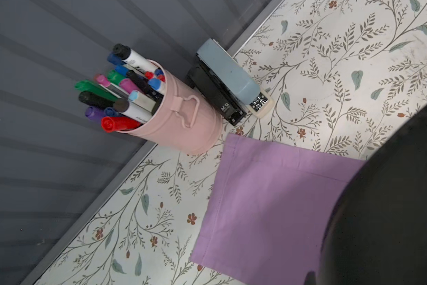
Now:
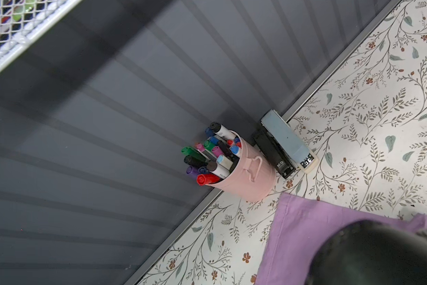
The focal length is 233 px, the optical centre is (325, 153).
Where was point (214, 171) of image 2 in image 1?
[127, 112]
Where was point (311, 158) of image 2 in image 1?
[264, 99]
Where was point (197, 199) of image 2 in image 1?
[125, 157]
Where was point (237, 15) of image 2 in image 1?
out of view
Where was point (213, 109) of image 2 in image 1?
[124, 33]
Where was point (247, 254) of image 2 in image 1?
[192, 215]
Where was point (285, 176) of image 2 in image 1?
[233, 123]
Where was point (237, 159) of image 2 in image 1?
[161, 97]
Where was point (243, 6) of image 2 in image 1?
out of view
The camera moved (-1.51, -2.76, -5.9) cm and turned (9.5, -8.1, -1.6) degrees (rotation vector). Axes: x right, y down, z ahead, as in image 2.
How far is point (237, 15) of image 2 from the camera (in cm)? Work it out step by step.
Match in image 1: out of view, so can't triangulate
Estimated depth ≈ 37.1 cm
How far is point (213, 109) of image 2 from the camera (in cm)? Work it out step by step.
Match in image 1: (124, 33)
Lens distortion: small, but non-square pixels can throw off triangulation
Estimated depth ≈ 43.3 cm
